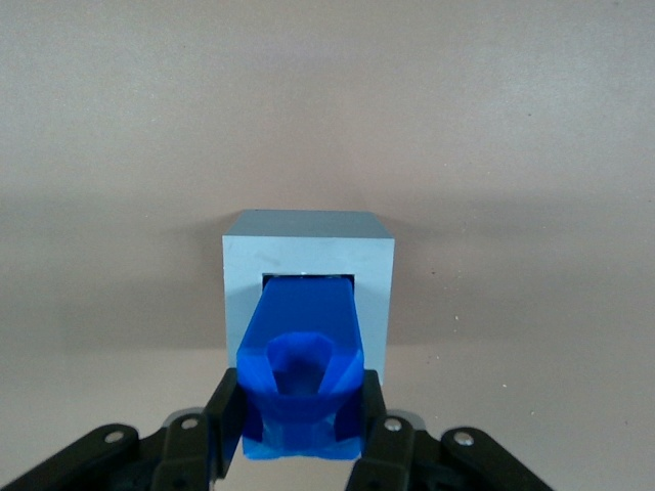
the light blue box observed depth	21 centimetres.
